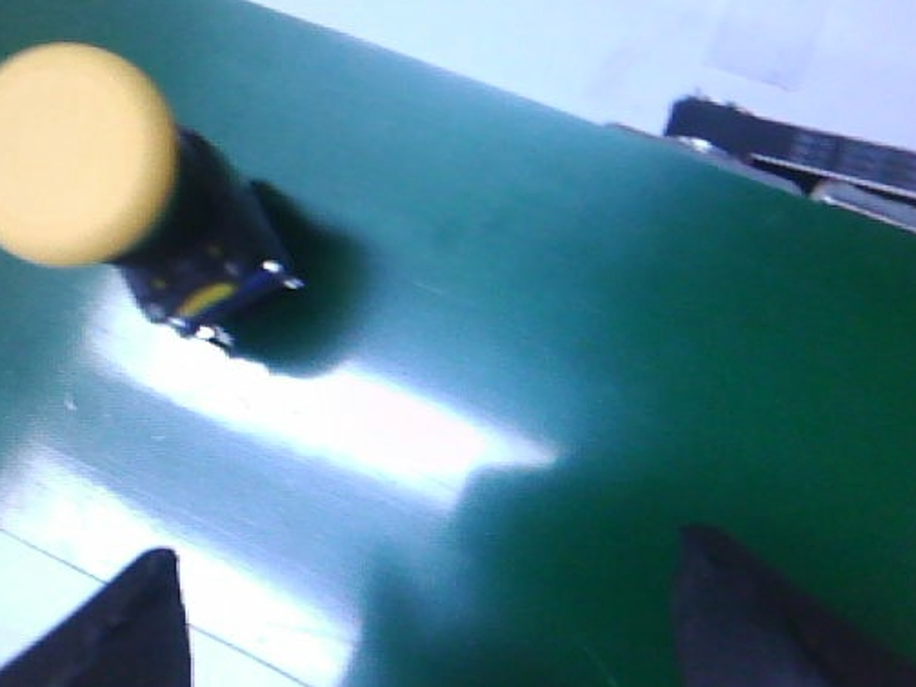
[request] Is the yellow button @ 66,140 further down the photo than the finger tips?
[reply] no
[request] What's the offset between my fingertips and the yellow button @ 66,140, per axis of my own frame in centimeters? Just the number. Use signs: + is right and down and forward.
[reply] (-5.9, -5.4, 4.5)
